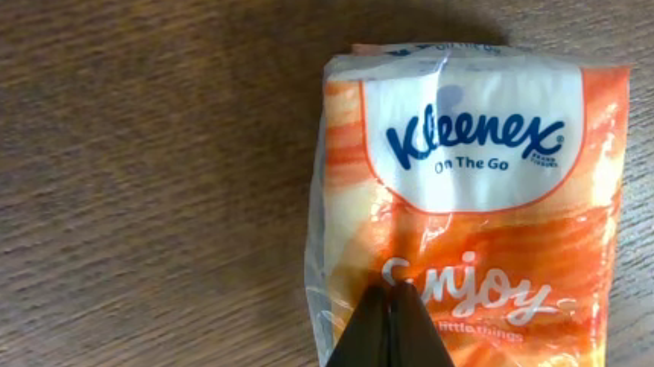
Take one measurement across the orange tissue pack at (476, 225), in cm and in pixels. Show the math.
True span: about 5.5 cm
Opposite edges: (311, 210), (617, 238)
Span in pixels = sqrt((617 - 311)^2 + (238 - 210)^2) = 307 px
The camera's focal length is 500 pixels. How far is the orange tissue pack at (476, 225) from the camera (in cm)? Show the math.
Distance = focal length * true span / span in pixels = 500 * 5.5 / 307 = 9.0 cm
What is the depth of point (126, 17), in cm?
8.5
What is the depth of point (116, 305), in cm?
9.5
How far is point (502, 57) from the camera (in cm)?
8.2
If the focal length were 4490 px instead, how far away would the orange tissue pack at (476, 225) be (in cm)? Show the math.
Distance = focal length * true span / span in pixels = 4490 * 5.5 / 307 = 80.4 cm
